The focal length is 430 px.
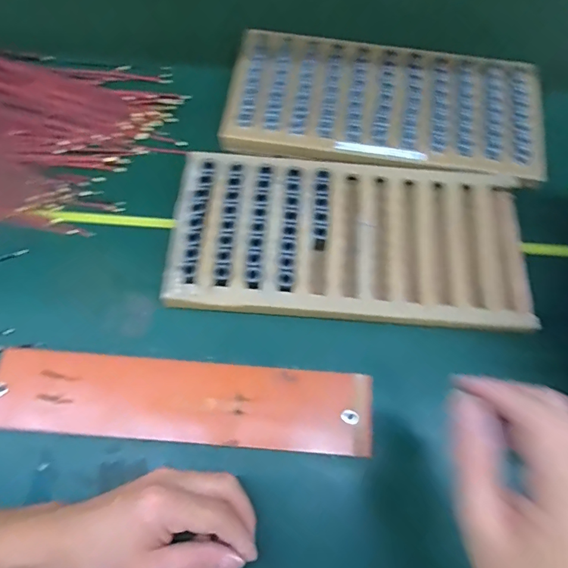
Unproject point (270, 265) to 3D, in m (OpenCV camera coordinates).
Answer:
(-0.014, -0.018, 0.426)

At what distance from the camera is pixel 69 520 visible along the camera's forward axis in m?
0.314

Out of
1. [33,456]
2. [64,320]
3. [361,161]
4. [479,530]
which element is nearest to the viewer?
[479,530]

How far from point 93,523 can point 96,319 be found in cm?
19.4

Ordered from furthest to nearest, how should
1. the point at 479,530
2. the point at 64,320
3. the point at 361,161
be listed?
the point at 361,161 → the point at 64,320 → the point at 479,530

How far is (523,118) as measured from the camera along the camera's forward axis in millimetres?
504

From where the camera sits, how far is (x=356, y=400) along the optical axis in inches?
15.74

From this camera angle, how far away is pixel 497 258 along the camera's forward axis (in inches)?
17.62

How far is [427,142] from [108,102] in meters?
0.386

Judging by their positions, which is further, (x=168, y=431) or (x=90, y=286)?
(x=90, y=286)

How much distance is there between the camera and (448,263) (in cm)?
44.9

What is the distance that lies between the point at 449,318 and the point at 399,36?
466 millimetres

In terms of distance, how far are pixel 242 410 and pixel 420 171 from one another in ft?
1.042

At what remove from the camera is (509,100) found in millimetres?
514

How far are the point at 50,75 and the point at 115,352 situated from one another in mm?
372

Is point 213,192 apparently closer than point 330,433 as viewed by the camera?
No

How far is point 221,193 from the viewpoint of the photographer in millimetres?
456

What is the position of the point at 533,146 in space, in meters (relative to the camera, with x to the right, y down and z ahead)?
(0.284, -0.157, 0.493)

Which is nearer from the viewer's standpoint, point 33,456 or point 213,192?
point 33,456

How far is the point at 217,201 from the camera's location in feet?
1.482

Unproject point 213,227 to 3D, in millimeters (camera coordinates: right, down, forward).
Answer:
(-72, -58, 439)

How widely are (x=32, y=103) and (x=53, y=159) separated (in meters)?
0.088

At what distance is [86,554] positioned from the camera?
30.5 centimetres
